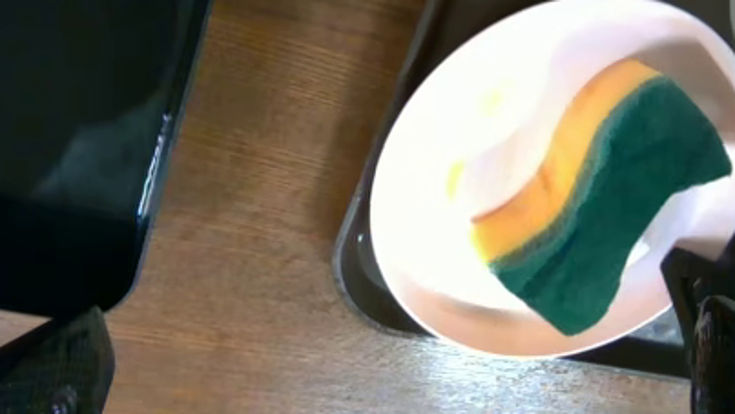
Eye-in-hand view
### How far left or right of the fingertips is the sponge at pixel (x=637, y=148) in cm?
Right 9.8 centimeters

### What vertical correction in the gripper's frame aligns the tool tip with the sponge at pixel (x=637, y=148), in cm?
Down 4.6 centimeters

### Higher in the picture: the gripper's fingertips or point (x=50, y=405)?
The gripper's fingertips

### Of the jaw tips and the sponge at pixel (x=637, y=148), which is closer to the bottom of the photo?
The jaw tips

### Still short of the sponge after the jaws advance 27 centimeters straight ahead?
No

